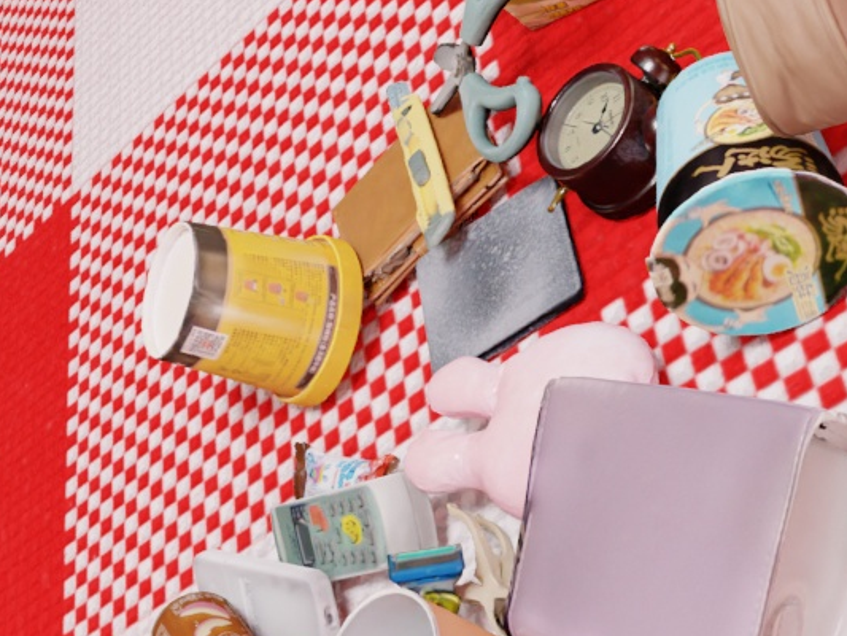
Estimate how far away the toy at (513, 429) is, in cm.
81.9
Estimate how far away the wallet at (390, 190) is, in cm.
99.1
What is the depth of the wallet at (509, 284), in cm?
91.4
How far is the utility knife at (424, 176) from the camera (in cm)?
97.1
